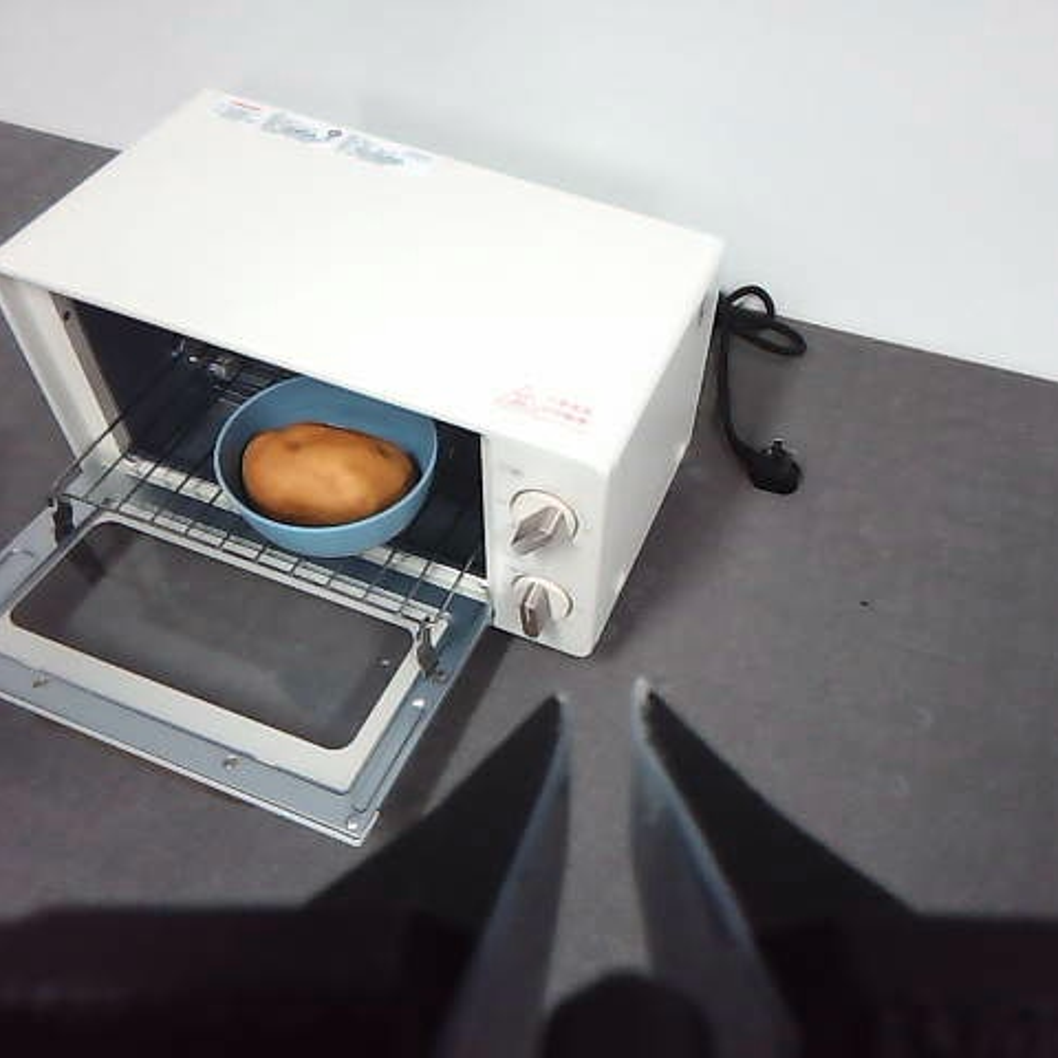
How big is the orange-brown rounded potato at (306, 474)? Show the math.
Real size ≈ 9.2 cm
Edge pixels: (243, 474), (415, 474)
Size in the image = 415 − 243 = 172 px
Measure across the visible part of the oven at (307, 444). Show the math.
Real size ≈ 39.5 cm
Edge pixels: (206, 783), (398, 143)
Size in the image = √((398 − 206)² + (783 − 143)²) = 668 px
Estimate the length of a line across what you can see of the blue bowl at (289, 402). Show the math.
Real size ≈ 11.6 cm
Edge pixels: (220, 437), (422, 505)
Size in the image = √((422 − 220)² + (505 − 437)²) = 213 px
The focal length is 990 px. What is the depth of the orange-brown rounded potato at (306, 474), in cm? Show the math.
Distance = focal length × real size / size in the image = 990 × 9.2 / 172 = 53.0 cm
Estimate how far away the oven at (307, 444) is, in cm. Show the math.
Distance = focal length × real size / size in the image = 990 × 39.5 / 668 = 58.5 cm
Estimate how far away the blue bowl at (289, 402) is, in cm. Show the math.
Distance = focal length × real size / size in the image = 990 × 11.6 / 213 = 53.9 cm
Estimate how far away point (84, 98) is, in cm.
91.6
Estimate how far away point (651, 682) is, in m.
0.64
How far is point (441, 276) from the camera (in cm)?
54.8
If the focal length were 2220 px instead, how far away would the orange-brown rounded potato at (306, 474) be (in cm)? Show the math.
Distance = focal length × real size / size in the image = 2220 × 9.2 / 172 = 118.7 cm
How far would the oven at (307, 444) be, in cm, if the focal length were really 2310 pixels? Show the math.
Distance = focal length × real size / size in the image = 2310 × 39.5 / 668 = 136.6 cm
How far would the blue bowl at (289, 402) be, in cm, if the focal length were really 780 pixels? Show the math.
Distance = focal length × real size / size in the image = 780 × 11.6 / 213 = 42.5 cm
